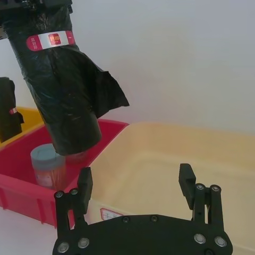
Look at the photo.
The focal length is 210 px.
Question: Tell me the distance from the camera to the point at x=86, y=181. Report lengths in centimeters.
Answer: 16

Question: Tell me the distance from the camera to the point at x=55, y=93. Report lengths in centimeters.
Answer: 15

Question: Tell me the distance from the camera to the point at x=3, y=12. Report lengths in centimeters.
Answer: 12

Question: Tell me the distance from the camera to the point at x=188, y=232. Report lengths in centimeters.
Answer: 10

